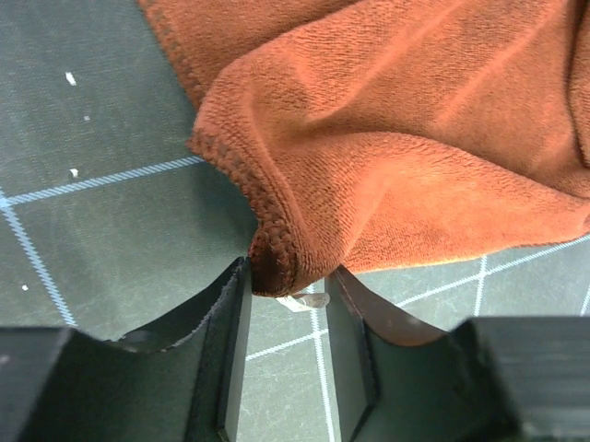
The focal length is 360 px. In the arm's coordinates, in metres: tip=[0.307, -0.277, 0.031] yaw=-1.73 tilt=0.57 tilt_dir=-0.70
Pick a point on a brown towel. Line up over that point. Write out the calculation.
Brown towel: pixel (390, 133)
Spot straight below the gripper: (287, 267)
Offset right in the picture: about 0.042 m
Offset up in the picture: about 0.051 m
Picture right, in the arm's axes = (cos(yaw), sin(yaw)) = (cos(-1.73), sin(-1.73)) = (-0.159, -0.987)
Picture up, in the arm's axes = (-sin(yaw), cos(yaw)) = (0.987, -0.159)
Move = offset right * picture right + offset up * picture up = 0.042 * (-0.159, -0.987) + 0.051 * (0.987, -0.159) = (0.044, -0.050) m
New position = tip + move = (0.307, -0.277) + (0.044, -0.050) = (0.351, -0.327) m
Length of the move = sqrt(0.044^2 + (-0.050)^2) = 0.067 m
Lined up before moving (within 0.02 m)? 0.067 >= 0.02, so no
